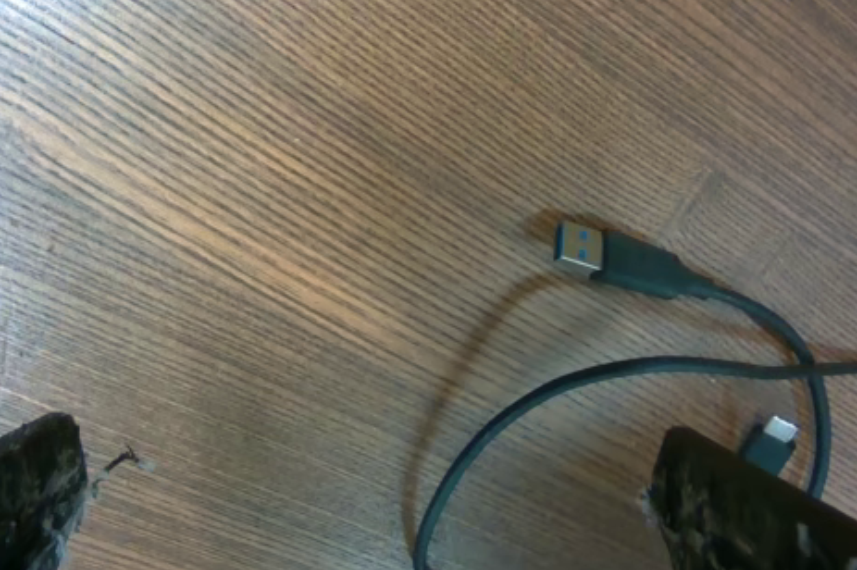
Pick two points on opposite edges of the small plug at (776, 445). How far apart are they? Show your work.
Actual size ≈ 1.7 cm
Opposite edges: (750, 432), (793, 453)
Size in pixels = √((793 - 750)² + (453 - 432)²) = 48 px
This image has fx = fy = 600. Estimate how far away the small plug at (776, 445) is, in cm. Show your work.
Depth = focal length × actual size / size in pixels = 600 × 1.7 / 48 = 21.2 cm
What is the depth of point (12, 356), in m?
0.156
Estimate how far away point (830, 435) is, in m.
0.206
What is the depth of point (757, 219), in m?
0.182
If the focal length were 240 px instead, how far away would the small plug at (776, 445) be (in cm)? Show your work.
Depth = focal length × actual size / size in pixels = 240 × 1.7 / 48 = 8.5 cm
